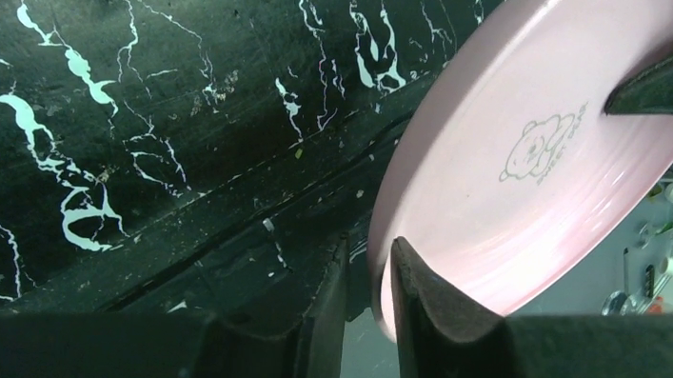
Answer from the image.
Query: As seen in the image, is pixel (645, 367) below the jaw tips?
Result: Yes.
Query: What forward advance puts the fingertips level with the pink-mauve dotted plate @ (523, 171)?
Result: Estimated 4.1 cm.
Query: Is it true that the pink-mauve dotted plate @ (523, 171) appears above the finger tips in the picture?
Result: Yes.
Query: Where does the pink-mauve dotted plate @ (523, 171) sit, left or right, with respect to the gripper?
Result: Right, no doubt.
